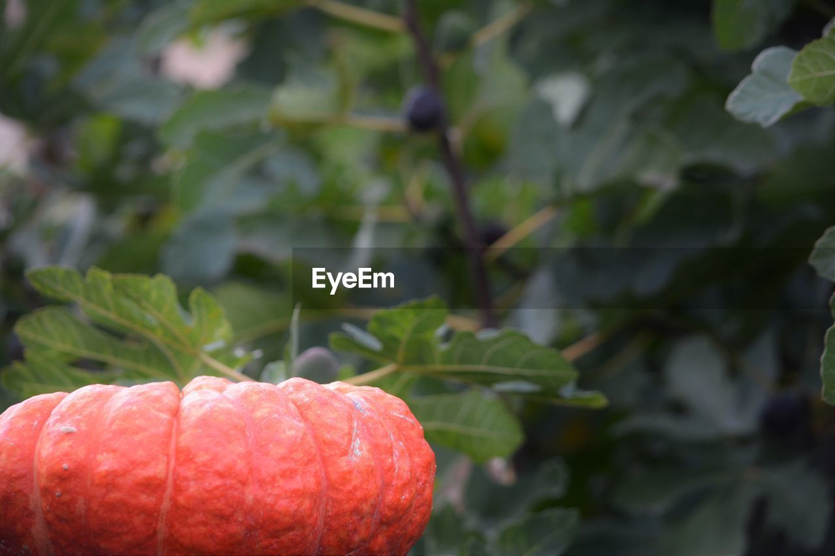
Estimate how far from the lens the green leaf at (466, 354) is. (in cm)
Close to 83.3cm.
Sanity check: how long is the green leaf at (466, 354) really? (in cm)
Best guess, 16.6cm.
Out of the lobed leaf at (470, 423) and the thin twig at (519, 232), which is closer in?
Looks like the lobed leaf.
